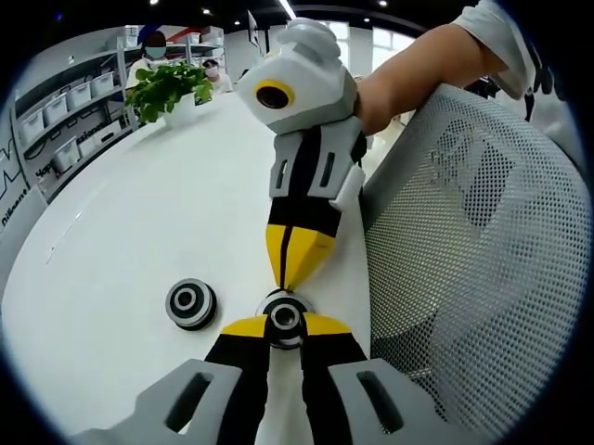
The picture puts the point at column 299, row 249 at a depth of 13.3 cm.
In camera coordinates, the point at column 257, row 263 has a depth of 17.8 cm.
The distance between the lens and the point at column 216, row 265 is 17.6 cm.
Ranking the point at column 217, row 287 and the point at column 286, row 120 by depth, the farther comes out as the point at column 217, row 287.
The distance from the camera to the point at column 174, row 123 minus the distance to the point at column 284, row 293 comes out to 44.5 cm.
